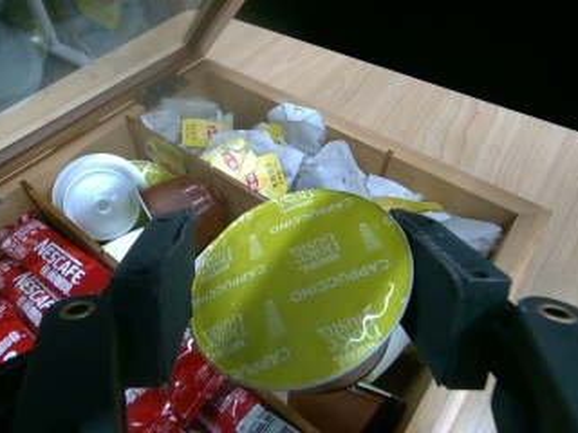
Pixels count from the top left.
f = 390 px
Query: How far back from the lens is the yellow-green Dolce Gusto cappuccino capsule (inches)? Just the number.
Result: 2.9
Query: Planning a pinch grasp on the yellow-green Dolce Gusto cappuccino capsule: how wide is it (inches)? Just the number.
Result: 1.7
